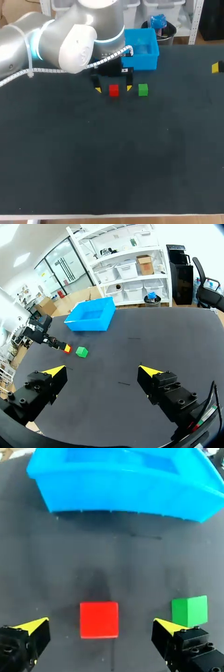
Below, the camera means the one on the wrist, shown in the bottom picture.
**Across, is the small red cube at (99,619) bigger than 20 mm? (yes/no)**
Yes.

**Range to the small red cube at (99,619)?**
106 mm.

